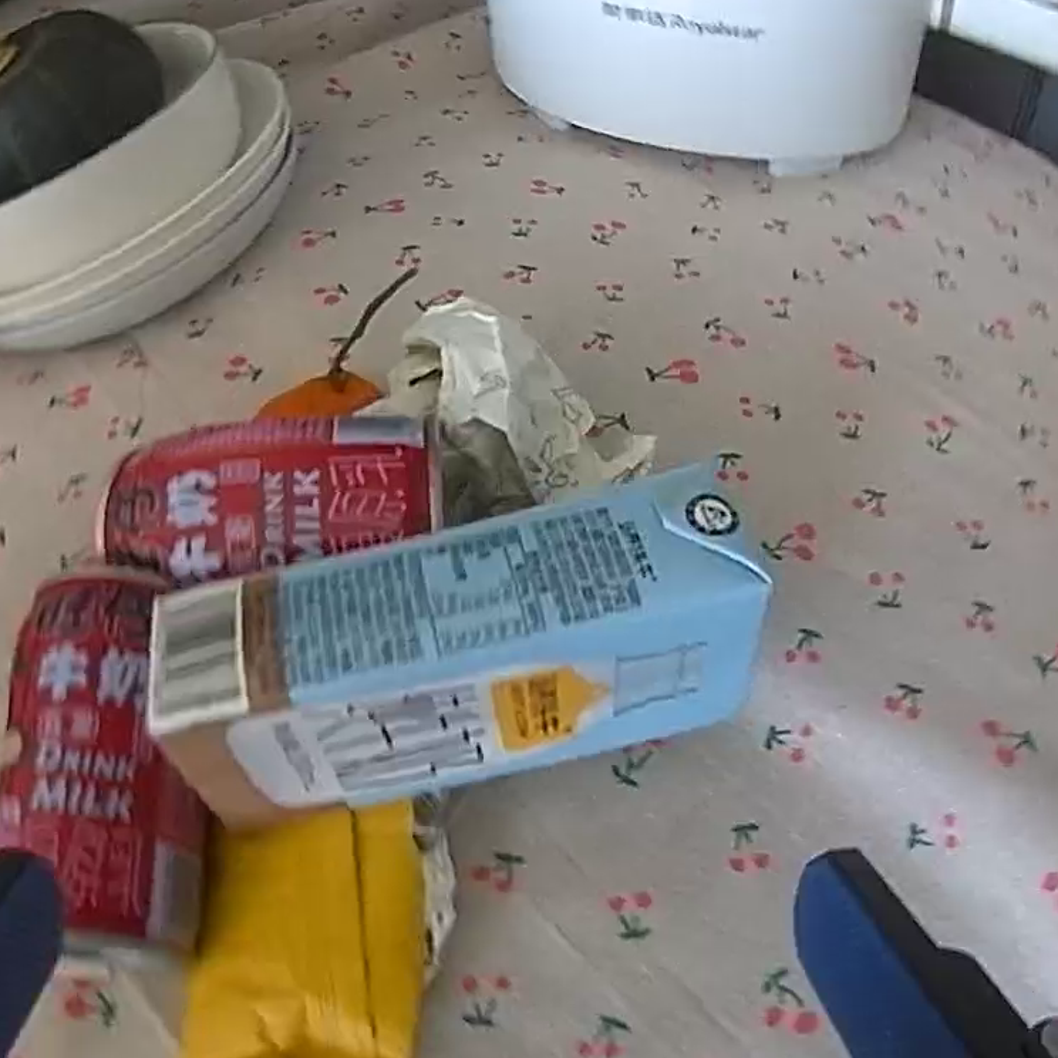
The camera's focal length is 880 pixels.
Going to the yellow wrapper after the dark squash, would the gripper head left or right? Right
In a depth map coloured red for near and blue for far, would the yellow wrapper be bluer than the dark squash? No
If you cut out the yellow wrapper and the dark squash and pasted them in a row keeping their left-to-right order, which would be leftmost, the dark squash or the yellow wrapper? The dark squash
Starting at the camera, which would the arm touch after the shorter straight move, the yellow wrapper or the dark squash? The yellow wrapper
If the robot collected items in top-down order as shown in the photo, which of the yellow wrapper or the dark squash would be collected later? The yellow wrapper
